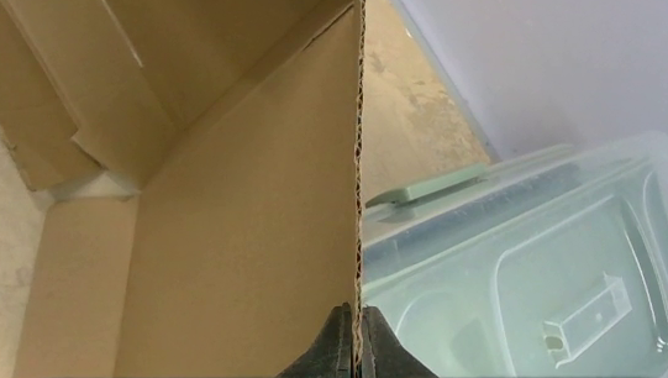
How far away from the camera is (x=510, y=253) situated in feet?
0.978

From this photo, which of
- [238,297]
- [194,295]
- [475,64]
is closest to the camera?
[238,297]

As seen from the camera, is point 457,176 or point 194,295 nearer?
point 194,295

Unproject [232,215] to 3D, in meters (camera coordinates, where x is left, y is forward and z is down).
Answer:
(0.048, 0.258, 0.013)

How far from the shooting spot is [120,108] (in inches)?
16.03

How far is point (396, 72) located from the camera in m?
0.577

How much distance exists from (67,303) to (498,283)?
277 mm

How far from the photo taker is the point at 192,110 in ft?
1.295

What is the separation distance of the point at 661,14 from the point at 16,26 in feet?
1.728

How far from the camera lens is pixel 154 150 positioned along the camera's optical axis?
41.3 cm

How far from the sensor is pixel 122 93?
41.0 cm

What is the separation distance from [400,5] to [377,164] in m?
0.200

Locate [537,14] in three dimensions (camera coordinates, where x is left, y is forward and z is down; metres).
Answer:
(-0.209, 0.541, -0.179)

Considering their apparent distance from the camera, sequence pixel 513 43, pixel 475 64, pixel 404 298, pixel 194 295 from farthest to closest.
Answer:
pixel 475 64 → pixel 513 43 → pixel 194 295 → pixel 404 298

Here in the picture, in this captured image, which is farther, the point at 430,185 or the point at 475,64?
the point at 475,64

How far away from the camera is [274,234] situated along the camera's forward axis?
211 millimetres

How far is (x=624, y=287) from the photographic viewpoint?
0.352 m

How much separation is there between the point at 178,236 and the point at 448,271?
0.514 ft

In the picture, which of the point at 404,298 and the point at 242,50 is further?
the point at 242,50

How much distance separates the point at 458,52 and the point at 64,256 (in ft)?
1.513

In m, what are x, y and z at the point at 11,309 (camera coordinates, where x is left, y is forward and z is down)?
(0.203, 0.346, 0.076)

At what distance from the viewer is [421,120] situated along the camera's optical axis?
58.2cm
